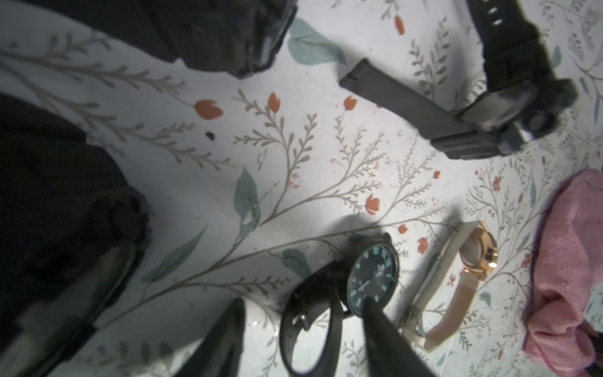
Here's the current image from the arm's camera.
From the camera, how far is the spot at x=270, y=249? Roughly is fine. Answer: Depth: 0.10 metres.
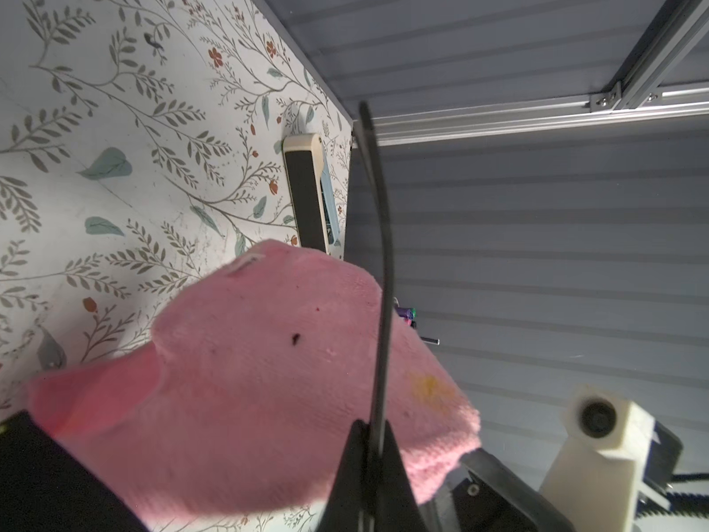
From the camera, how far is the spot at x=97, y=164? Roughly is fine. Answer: Depth: 0.20 metres.
